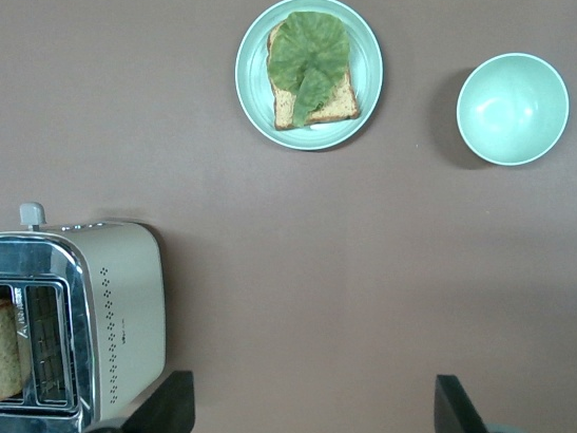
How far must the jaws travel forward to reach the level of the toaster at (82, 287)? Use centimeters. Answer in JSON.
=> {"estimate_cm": 27.5}
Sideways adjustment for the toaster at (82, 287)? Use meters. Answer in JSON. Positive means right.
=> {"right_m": -0.270}
